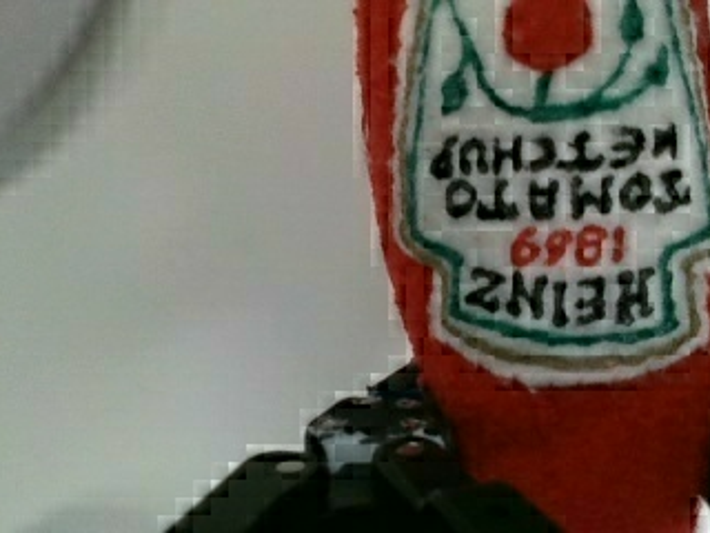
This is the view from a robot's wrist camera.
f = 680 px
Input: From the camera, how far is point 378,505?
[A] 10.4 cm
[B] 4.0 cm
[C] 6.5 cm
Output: A
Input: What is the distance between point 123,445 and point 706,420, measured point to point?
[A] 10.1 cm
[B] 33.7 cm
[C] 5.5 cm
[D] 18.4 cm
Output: D
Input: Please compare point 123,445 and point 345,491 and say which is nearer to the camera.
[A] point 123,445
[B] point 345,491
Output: B
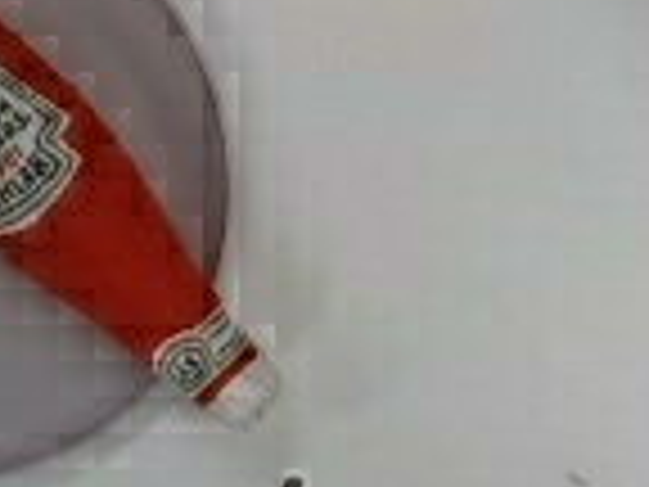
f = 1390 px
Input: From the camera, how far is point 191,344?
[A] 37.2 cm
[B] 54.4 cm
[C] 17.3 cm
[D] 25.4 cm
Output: B
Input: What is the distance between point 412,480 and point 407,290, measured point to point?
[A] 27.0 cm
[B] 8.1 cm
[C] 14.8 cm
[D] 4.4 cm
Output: B
